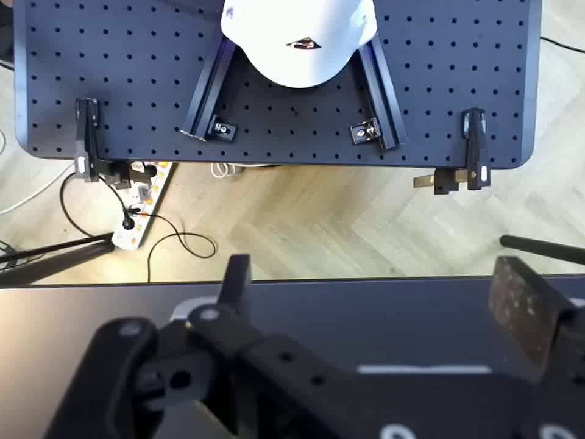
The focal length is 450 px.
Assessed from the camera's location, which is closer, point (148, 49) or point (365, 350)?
point (148, 49)

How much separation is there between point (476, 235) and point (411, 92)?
3.270ft

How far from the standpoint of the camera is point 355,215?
1450 millimetres

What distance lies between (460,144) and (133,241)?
3.604 feet

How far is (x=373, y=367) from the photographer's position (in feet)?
2.12

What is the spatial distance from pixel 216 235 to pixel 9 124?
28.79 inches

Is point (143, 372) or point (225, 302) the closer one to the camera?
point (143, 372)

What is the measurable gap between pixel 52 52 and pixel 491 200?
1.29 meters

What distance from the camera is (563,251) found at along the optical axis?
110.8 cm

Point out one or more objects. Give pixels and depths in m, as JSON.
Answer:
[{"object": "perforated dark robot bench", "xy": [142, 91], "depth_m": 0.585}, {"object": "table", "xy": [21, 341], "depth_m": 0.621}]

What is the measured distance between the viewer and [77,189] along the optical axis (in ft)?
4.64

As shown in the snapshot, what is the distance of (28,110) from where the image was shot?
1.914ft

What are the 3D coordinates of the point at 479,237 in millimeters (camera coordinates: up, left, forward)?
(-59, -609, 1457)

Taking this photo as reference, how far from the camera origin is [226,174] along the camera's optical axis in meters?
1.41

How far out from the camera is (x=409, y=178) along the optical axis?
145.2 cm

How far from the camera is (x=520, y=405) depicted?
3.36 inches

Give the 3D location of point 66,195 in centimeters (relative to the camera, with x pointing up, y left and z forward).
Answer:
(7.6, 71.8, 141.6)
